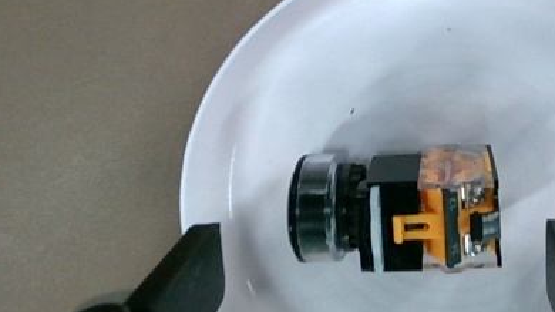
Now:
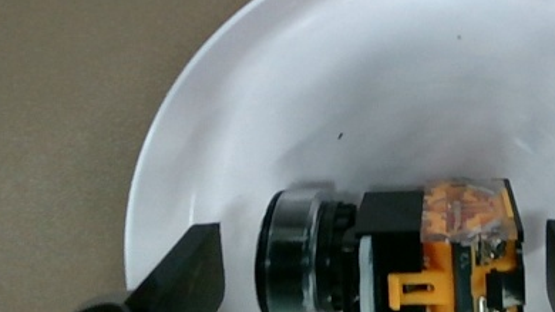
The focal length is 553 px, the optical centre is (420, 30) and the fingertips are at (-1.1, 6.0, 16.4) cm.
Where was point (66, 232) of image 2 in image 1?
[126, 193]
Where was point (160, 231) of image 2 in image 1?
[208, 189]
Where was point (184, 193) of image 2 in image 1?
[227, 157]
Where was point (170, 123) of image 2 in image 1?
[215, 102]
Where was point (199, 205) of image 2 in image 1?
[238, 168]
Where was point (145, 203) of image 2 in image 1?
[197, 166]
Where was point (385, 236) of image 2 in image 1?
[390, 185]
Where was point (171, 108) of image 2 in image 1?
[215, 91]
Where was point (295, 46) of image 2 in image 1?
[314, 39]
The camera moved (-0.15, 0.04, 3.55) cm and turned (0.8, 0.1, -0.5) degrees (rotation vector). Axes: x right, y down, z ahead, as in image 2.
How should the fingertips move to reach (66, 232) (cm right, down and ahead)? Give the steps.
Same point in image 1: (126, 193)
Lens distortion: small
With the camera's turn undone = (126, 193) rotated by (-0.8, -0.1, 0.5) degrees = (122, 199)
Disparity in x = 122 - 66 = 56 px
Pixels from centre = 122 - 420 = -298 px
Depth = (focal length * move right - pixels from centre * move ahead) / disparity = (553 * (-0.15) - (-298) * 3.55) / 56 = (-82.95 - (-1057.9)) / 56 = 974.95 / 56 = 17.4 cm
Right of the camera: about -11.3 cm
Down from the camera: about 6.4 cm
Offset = (right, down, depth) - fingertips = (-11.3, 6.4, 17.4) - (-1.1, 6.0, 16.4) = (-10.2, 0.4, 1.0) cm
Between the fingers? no
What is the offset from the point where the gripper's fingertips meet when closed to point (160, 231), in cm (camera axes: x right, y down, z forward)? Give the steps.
Same point in image 1: (208, 189)
Lens distortion: small
With the camera's turn undone = (208, 189) rotated by (-0.8, -0.1, 0.5) degrees = (205, 196)
Disparity in x = 205 - 160 = 45 px
Pixels from centre = 205 - 420 = -215 px
Depth = (focal length * move right - pixels from centre * move ahead) / disparity = (553 * (-0.15) - (-215) * 3.55) / 45 = (-82.95 - (-763.25)) / 45 = 680.3 / 45 = 15.1 cm
Right of the camera = (x - centre x) * depth / focal length = (160 - 420) * 15.1 / 553 = -7.1 cm
Down from the camera = (y - centre y) * depth / focal length = (231 - 30) * 15.1 / 553 = 5.5 cm
Offset = (right, down, depth) - fingertips = (-7.1, 5.5, 15.1) - (-1.1, 6.0, 16.4) = (-6.0, -0.5, -1.3) cm
Between the fingers? no
